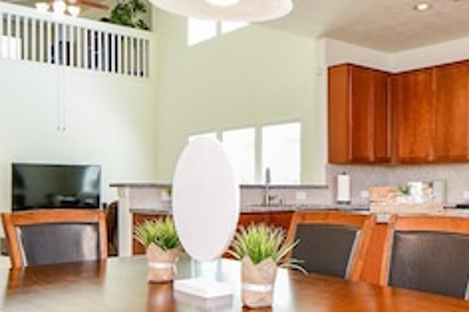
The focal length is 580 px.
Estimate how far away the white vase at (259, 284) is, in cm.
149.3
